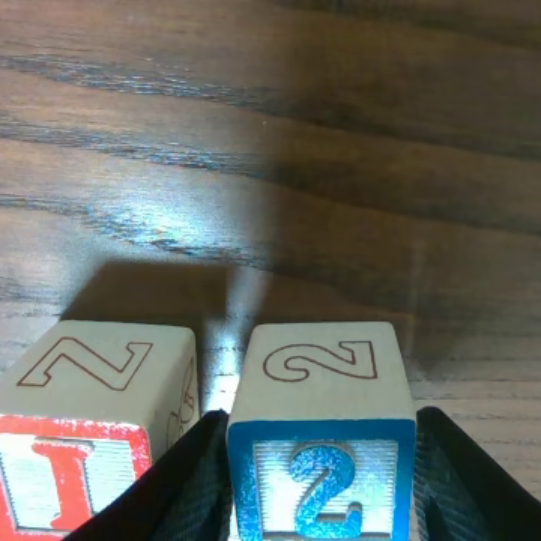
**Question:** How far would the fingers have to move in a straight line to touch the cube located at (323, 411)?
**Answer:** 21 mm, roughly.

